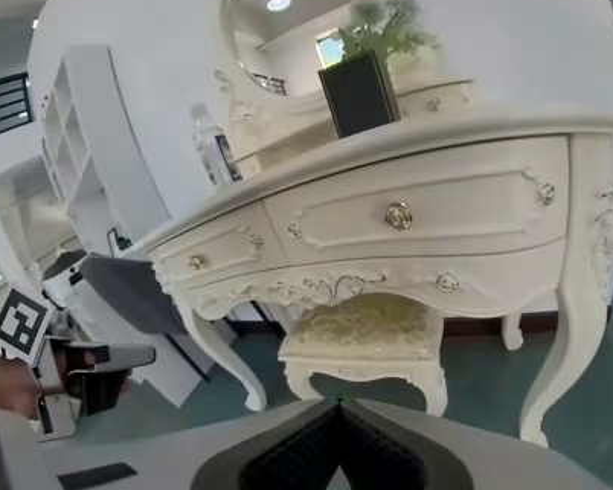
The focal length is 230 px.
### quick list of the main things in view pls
dressing table, stool, mirror, bottle, black box, plant, shelves, chair, grippers

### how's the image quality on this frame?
Brightly lit but a bit soft, with obvious wide-angle distortion.

### So how far is the spot at pixel (490, 219) from the stool near (365, 339)?
Around 31 cm

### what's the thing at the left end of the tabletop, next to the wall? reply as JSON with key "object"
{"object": "clear plastic bottle"}

